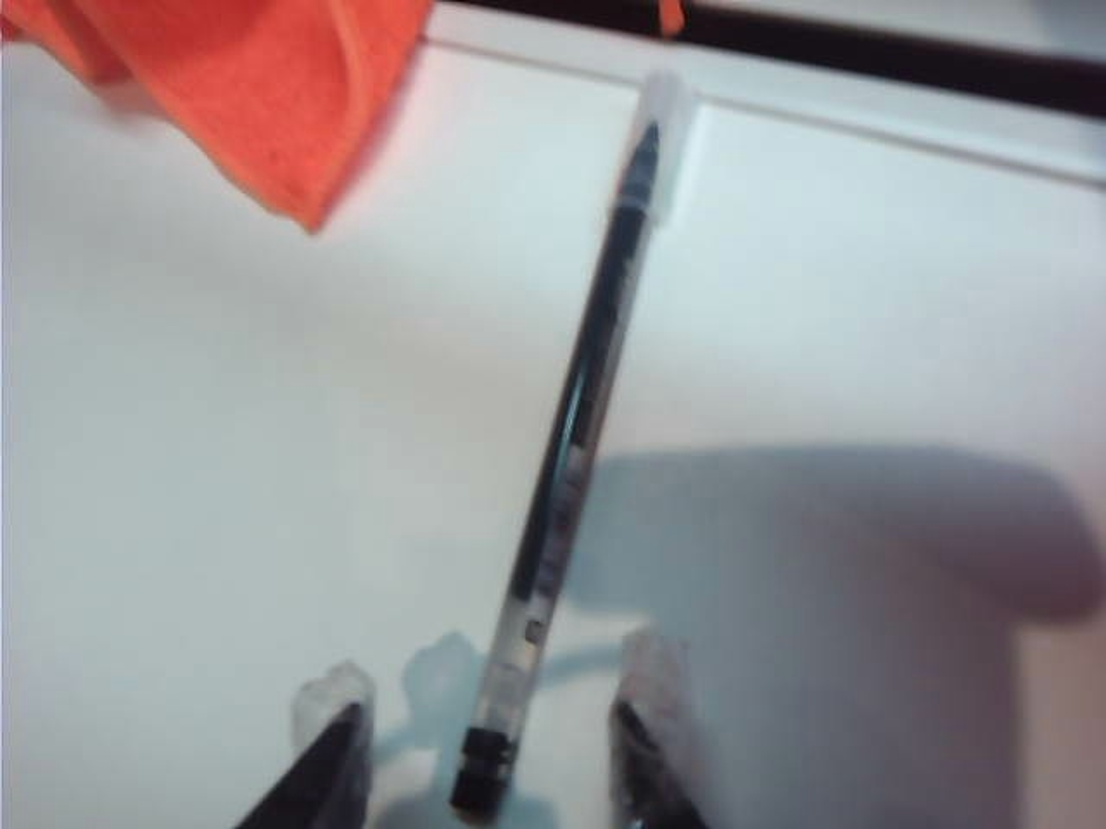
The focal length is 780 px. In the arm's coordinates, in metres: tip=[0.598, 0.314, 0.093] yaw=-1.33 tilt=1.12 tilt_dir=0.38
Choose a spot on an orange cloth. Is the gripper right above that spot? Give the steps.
Orange cloth: at (279, 85)
Going straight down, the gripper lands at: (565, 759)
Error right in the picture ≈ -0.081 m
Error up in the picture ≈ 0.171 m
Picture right, in the arm's axes = (cos(yaw), sin(yaw)) = (cos(-1.33), sin(-1.33)) = (0.238, -0.971)
Picture up, in the arm's axes = (-sin(yaw), cos(yaw)) = (0.971, 0.238)
Move = error right × picture right + error up × picture up = -0.081 × (0.238, -0.971) + 0.171 × (0.971, 0.238) = (0.147, 0.119) m
New position = tip + move = (0.598, 0.314) + (0.147, 0.119) = (0.745, 0.433) m
Length of the move = √(0.147² + 0.119²) = 0.189 m
Lined up (within 0.02 m)? 0.189 ≥ 0.02, so no
